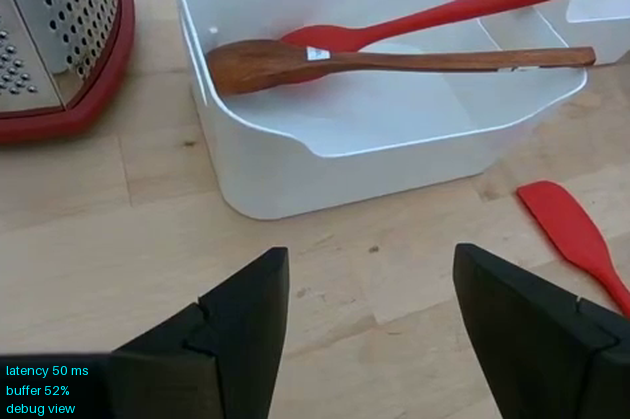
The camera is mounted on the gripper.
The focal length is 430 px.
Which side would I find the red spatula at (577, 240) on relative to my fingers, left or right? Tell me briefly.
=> Should be right.
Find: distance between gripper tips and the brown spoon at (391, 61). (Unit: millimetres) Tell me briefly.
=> Close to 159 millimetres.
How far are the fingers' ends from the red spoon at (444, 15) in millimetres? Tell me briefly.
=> About 179 millimetres from the red spoon at (444, 15).
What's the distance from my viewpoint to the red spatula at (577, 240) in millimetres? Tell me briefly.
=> 263 millimetres or so.
